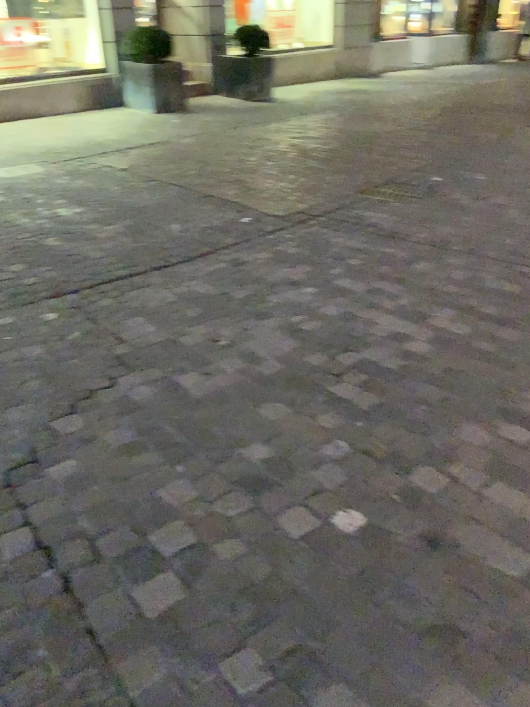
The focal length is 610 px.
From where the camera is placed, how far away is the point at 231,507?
5.81 ft

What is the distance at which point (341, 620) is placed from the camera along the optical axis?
1.43 metres

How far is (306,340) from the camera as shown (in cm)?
268

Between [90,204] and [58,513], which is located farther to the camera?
[90,204]

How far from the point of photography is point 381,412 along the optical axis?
7.14 feet

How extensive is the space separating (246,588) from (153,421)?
81 cm

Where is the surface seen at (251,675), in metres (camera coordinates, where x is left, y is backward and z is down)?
(0.03, -1.32, 0.69)

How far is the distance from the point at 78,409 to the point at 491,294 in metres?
2.07

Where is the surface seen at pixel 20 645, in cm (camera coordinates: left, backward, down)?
(55, -141, 66)

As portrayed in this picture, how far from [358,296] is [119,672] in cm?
215

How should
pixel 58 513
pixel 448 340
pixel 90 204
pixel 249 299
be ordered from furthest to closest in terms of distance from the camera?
pixel 90 204, pixel 249 299, pixel 448 340, pixel 58 513

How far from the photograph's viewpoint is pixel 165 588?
152 centimetres

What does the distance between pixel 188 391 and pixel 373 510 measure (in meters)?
0.89

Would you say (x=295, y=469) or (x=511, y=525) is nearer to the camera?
(x=511, y=525)

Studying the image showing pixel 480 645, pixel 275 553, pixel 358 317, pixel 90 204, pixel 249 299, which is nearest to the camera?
pixel 480 645

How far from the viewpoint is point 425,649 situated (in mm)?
1363

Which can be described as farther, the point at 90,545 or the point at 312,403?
the point at 312,403

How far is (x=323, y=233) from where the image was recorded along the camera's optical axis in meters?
4.01

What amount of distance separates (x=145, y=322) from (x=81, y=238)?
1.33 meters

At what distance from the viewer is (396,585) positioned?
59.6 inches

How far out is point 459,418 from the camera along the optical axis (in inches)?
84.1

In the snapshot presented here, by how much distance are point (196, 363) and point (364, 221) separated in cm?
216

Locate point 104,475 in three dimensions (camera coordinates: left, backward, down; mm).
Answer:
(497, -1909, 378)
